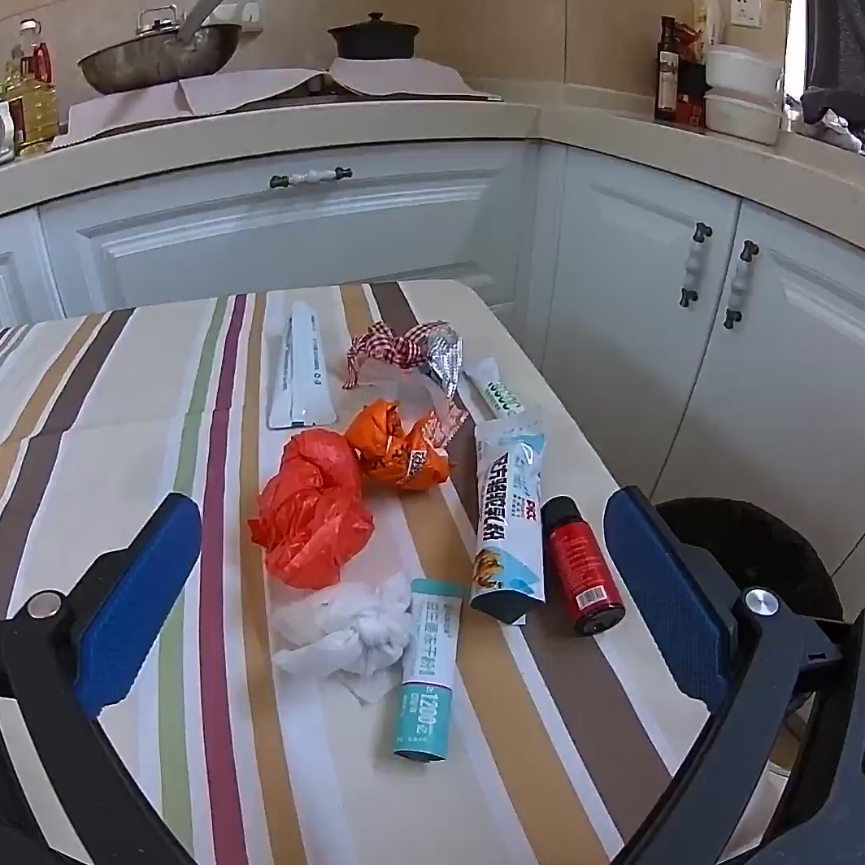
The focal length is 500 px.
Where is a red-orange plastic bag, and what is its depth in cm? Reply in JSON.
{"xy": [310, 513], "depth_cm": 20.5}
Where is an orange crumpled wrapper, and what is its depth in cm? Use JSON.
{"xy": [395, 448], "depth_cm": 24.2}
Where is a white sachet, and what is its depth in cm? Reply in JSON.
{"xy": [302, 375], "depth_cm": 34.1}
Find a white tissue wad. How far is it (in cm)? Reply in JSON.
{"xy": [346, 635], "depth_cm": 16.2}
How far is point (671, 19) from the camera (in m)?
0.731
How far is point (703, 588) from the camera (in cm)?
6.7
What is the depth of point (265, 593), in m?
0.208
